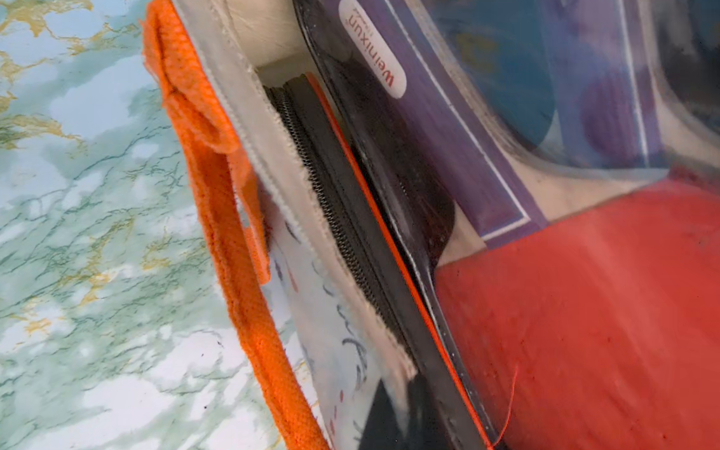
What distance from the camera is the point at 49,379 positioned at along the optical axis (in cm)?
29.2

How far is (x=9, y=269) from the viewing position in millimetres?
296

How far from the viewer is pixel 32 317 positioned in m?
0.295

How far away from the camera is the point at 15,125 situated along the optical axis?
0.308 metres

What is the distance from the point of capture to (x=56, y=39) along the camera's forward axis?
0.321 meters

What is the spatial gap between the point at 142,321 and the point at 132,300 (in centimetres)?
1.4

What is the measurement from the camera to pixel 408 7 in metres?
0.139

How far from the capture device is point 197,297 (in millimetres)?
315

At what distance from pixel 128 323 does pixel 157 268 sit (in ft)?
0.116

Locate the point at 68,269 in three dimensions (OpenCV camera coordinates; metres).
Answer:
(-0.190, 0.024, 0.302)

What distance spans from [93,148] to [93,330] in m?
0.116

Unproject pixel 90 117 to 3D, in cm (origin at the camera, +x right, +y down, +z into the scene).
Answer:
(-19.5, -7.6, 31.8)

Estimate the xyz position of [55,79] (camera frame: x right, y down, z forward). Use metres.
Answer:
(-0.221, -0.102, 0.317)

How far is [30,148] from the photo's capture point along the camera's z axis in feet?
1.008

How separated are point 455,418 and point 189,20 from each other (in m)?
0.147

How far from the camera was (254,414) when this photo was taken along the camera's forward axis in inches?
12.27
